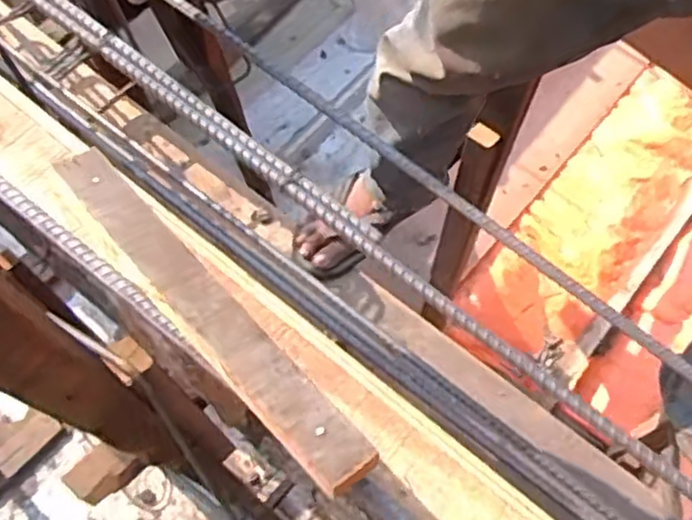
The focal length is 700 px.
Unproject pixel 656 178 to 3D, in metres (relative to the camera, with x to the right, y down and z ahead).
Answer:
(1.019, -0.266, 2.248)

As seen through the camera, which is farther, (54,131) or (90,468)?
(90,468)

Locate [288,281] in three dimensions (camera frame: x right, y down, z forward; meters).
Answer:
(-0.066, 0.024, 0.811)

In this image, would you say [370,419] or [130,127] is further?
[130,127]

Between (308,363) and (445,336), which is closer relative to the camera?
(308,363)

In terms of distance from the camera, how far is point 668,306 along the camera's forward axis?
82.36 inches

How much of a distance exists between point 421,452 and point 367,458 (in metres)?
0.073

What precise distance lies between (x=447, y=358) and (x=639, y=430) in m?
0.897

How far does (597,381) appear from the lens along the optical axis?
2020 mm

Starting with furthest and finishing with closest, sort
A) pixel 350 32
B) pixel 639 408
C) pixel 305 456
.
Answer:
pixel 350 32 → pixel 639 408 → pixel 305 456

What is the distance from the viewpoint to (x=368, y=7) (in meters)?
2.540

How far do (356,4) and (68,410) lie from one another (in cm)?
229.3

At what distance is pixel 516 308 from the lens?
2.164m

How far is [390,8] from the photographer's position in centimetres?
253.7

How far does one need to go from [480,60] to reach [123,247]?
0.351 metres

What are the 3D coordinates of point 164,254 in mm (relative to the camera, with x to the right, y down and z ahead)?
(-131, -4, 509)

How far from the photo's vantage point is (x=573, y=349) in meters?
2.065

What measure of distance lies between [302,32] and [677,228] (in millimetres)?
1441

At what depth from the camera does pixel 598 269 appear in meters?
2.107

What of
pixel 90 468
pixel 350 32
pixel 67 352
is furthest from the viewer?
pixel 350 32

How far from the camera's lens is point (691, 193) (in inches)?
87.96

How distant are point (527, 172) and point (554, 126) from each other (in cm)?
19.5

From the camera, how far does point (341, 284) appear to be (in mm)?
963
